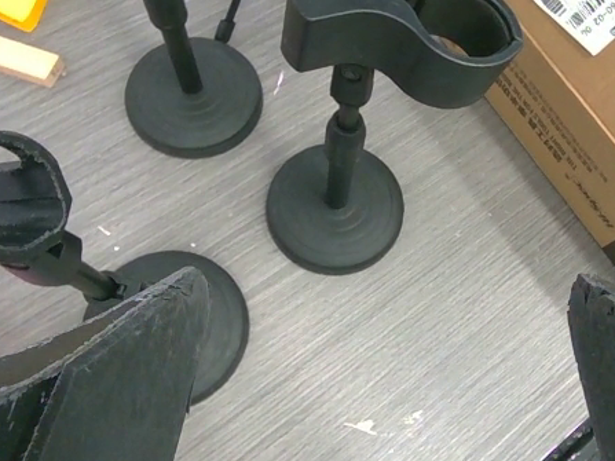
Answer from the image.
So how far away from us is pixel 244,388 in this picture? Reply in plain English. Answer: 17.5 inches.
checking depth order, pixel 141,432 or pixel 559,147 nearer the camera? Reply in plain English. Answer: That would be pixel 141,432.
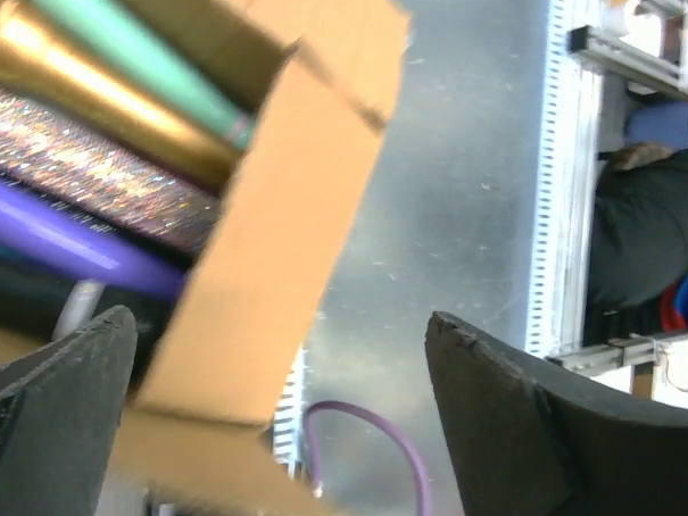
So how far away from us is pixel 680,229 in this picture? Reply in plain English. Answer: 38.1 inches.
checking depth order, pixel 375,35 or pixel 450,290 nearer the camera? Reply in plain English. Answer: That would be pixel 375,35.
